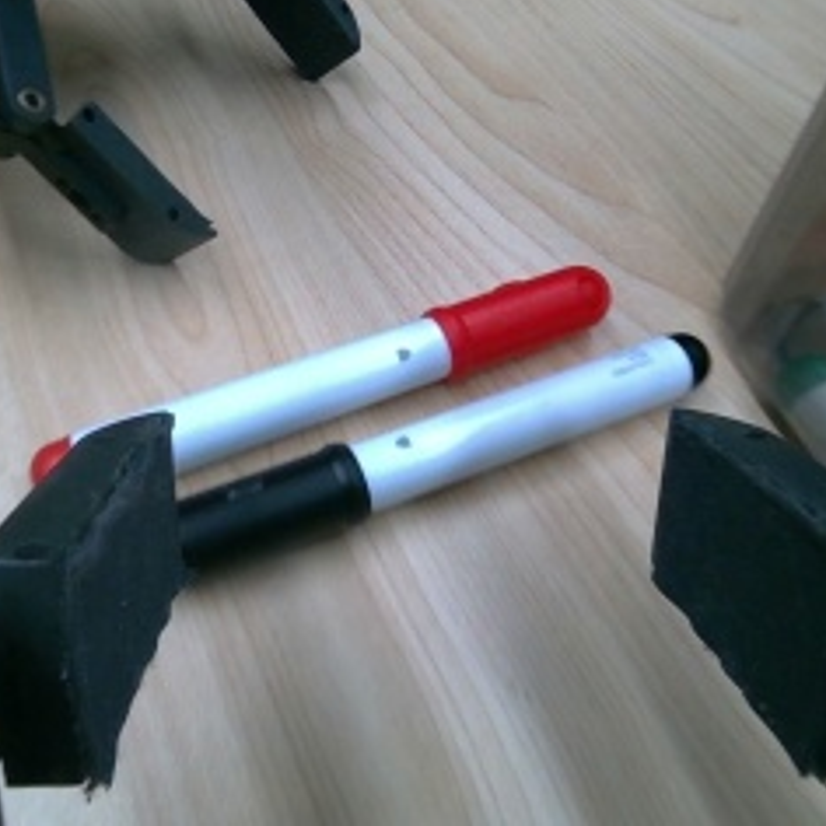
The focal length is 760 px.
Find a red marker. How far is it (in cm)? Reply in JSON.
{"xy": [481, 330], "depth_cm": 16.9}
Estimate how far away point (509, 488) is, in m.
0.166
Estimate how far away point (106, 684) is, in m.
0.073
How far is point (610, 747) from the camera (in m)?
0.139
